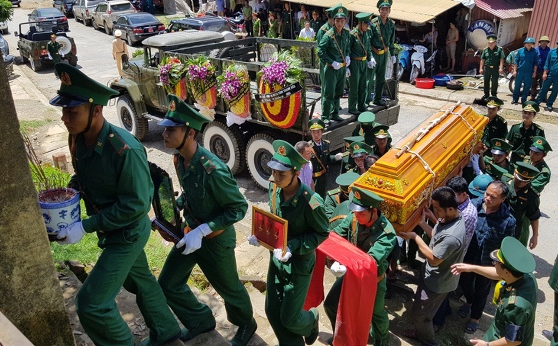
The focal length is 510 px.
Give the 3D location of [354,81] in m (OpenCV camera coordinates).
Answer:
(1.21, -1.46, 8.11)

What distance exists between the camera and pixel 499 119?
22.3 ft

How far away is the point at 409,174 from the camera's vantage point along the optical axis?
201 inches

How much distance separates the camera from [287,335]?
403 centimetres

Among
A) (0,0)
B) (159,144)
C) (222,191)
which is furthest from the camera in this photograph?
(159,144)

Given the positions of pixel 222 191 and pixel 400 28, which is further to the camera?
pixel 400 28

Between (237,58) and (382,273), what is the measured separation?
6915 mm

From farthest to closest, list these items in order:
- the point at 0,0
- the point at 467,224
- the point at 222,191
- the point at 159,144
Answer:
the point at 159,144 > the point at 0,0 > the point at 467,224 > the point at 222,191

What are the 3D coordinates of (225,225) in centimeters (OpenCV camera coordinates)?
(-38, 38, 365)

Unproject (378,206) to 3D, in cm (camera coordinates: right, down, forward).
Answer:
(96, 32, 487)

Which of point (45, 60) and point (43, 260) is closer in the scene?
point (43, 260)

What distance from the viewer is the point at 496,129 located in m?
6.79

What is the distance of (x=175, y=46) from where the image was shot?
932 cm

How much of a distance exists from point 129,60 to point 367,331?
26.6 ft

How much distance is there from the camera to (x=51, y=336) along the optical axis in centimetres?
316

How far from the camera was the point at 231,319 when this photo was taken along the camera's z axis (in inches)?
163

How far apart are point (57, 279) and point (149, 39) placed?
7.06 metres

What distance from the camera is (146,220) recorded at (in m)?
3.55

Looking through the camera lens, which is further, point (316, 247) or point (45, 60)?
point (45, 60)

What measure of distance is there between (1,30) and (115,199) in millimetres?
25859

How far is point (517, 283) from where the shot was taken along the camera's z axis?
11.3ft

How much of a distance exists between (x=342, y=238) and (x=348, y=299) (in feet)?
1.82

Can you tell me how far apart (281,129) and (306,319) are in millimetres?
3779
